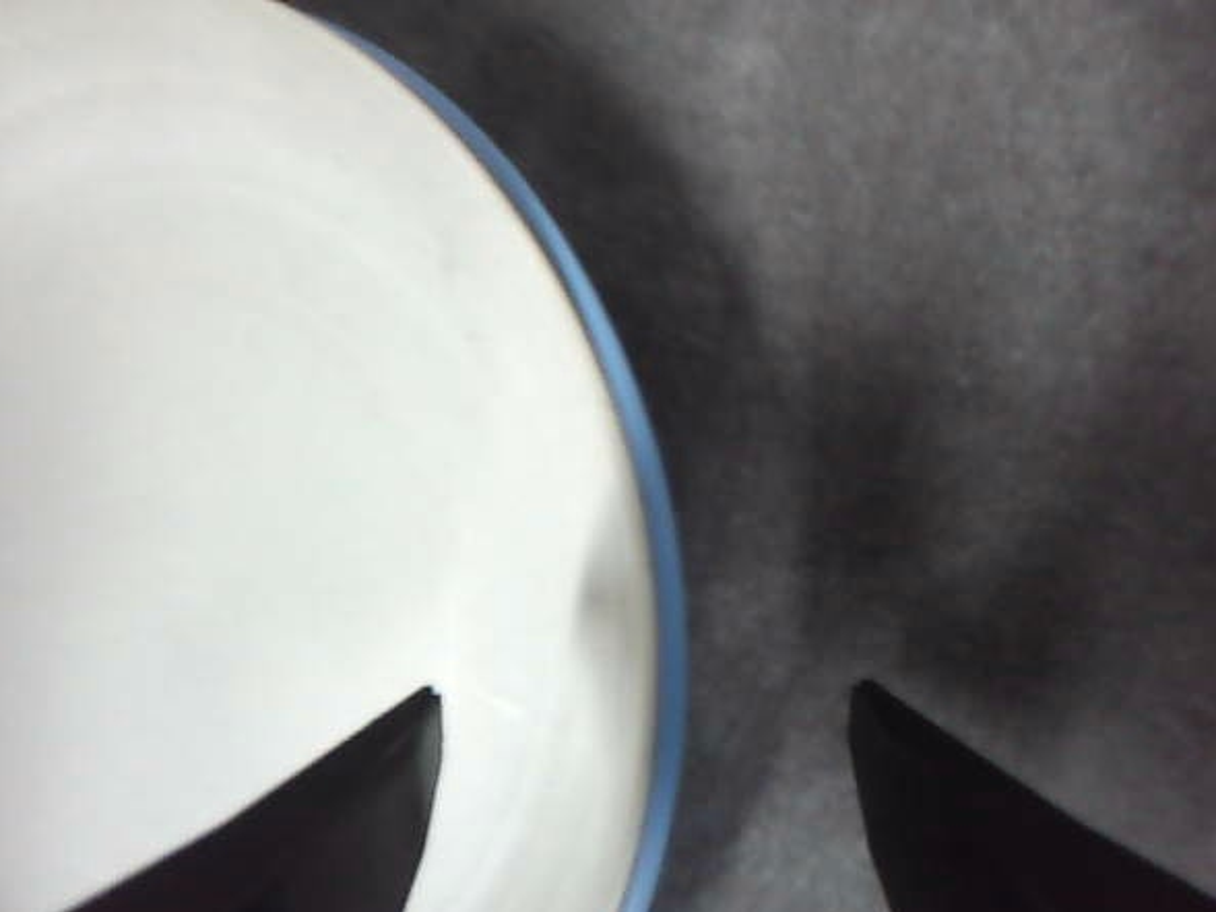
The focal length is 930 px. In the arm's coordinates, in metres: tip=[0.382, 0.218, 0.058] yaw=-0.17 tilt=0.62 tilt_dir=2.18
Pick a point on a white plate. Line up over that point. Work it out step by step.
White plate: at (257, 457)
Going straight down, the gripper lands at: (670, 707)
Error right in the image ≈ -0.078 m
Error up in the image ≈ 0.036 m
Image right, in the arm's axes = (cos(yaw), sin(yaw)) = (cos(-0.17), sin(-0.17)) = (0.986, -0.169)
Image up, in the arm's axes = (-sin(yaw), cos(yaw)) = (0.169, 0.986)
Move = error right × image right + error up × image up = -0.078 × (0.986, -0.169) + 0.036 × (0.169, 0.986) = (-0.071, 0.049) m
Goal = tip + move = (0.382, 0.218) + (-0.071, 0.049) = (0.311, 0.267) m
Length of the move = √((-0.071)² + 0.049²) = 0.086 m
Lined up already (within 0.02 m)? 0.086 ≥ 0.02, so no
